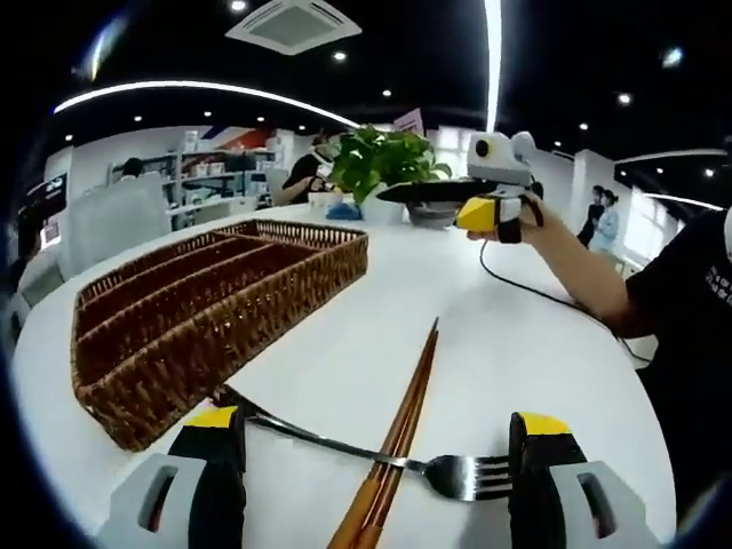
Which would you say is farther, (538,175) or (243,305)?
(538,175)

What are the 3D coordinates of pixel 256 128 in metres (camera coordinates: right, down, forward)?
(-2.748, -3.764, 3.915)

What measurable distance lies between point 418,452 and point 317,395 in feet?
0.23

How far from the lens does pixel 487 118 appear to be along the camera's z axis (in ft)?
10.31

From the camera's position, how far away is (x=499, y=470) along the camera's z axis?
0.08m

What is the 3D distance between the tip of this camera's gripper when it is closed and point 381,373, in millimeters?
35

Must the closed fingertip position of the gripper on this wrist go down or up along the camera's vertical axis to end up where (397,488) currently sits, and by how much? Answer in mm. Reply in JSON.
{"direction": "down", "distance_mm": 39}

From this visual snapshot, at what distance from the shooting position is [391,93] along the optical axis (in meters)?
3.09

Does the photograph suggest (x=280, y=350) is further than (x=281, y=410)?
Yes

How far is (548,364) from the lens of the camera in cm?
16.9

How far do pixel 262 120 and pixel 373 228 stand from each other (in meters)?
5.58

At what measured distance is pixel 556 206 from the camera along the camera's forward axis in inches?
135.85

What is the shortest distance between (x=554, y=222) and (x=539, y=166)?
501.4cm

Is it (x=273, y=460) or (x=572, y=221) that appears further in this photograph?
(x=572, y=221)

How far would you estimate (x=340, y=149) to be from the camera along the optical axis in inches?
23.94

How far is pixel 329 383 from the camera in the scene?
5.76 inches

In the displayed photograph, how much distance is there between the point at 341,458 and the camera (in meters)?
0.10

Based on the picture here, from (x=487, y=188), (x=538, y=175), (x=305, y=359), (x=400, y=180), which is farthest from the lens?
(x=538, y=175)

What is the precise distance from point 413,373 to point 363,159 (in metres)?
0.60

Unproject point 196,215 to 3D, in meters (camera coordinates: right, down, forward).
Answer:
(-2.324, -1.026, 2.281)

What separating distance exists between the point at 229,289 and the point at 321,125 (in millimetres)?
6021

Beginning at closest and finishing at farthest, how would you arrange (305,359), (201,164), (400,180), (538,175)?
(305,359) < (400,180) < (201,164) < (538,175)

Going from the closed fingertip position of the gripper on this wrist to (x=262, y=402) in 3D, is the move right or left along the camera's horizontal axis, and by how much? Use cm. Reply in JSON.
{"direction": "left", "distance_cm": 6.8}

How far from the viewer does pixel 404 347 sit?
0.614 feet

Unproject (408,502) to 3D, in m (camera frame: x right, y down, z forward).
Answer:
(0.013, 0.094, 0.079)

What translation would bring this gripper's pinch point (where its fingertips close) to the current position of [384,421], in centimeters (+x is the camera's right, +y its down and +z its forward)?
(0.6, 2.0, -0.1)

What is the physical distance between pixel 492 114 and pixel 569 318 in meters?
4.41
